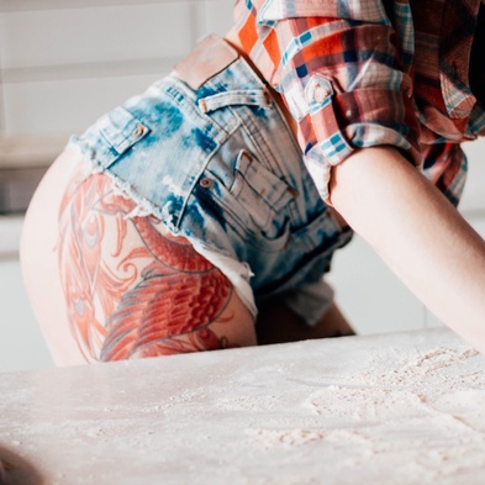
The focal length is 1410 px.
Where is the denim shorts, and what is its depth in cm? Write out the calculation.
Location: (225, 177)
Edge pixels: (148, 88), (331, 302)
Span in pixels = sqrt((331 - 148)^2 + (302 - 88)^2) = 282 px
Physical span: about 23.9 cm
Distance = focal length * physical span / span in pixels = 1410 * 23.9 / 282 = 119.5 cm
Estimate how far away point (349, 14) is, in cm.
97.2
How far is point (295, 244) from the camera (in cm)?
126.2
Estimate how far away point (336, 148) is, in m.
0.96
